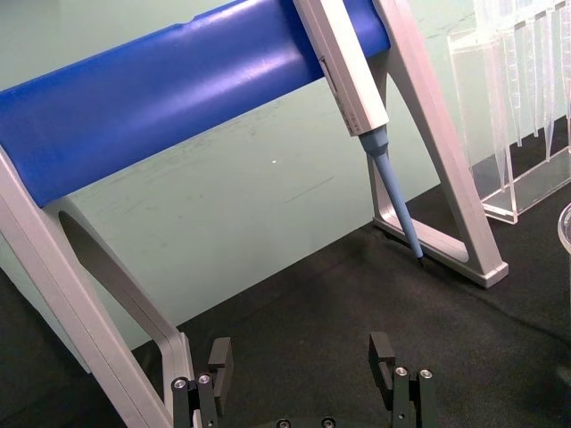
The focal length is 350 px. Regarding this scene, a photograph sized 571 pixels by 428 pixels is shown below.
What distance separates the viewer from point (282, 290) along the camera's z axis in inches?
15.78

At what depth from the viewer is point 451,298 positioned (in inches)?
11.82

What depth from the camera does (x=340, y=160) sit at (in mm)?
775

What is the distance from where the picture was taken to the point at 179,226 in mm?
688

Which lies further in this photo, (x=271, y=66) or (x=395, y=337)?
(x=395, y=337)

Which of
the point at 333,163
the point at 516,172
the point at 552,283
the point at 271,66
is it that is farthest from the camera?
the point at 333,163

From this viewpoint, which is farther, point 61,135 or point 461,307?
point 461,307

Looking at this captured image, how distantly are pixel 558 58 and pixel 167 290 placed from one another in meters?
0.721

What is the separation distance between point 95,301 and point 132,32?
50.4 centimetres

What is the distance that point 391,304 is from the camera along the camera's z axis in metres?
0.320

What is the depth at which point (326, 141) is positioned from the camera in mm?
748

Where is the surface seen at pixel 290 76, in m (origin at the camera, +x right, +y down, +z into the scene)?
(0.002, -0.091, 0.240)

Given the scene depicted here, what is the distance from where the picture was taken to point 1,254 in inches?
23.27

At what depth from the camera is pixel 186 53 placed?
0.226 m

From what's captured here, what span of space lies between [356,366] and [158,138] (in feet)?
0.748

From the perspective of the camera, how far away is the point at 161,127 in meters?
0.226

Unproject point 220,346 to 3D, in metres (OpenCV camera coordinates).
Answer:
(-0.033, 0.068, 0.173)

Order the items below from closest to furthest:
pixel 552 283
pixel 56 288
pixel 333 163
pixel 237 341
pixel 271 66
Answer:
pixel 56 288
pixel 271 66
pixel 552 283
pixel 237 341
pixel 333 163

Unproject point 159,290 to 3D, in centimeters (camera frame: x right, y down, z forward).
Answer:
(-26.0, 16.6, 71.3)

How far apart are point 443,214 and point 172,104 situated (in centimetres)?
30.8

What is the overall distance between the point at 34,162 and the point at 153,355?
0.263 metres

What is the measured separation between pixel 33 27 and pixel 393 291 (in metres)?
0.621
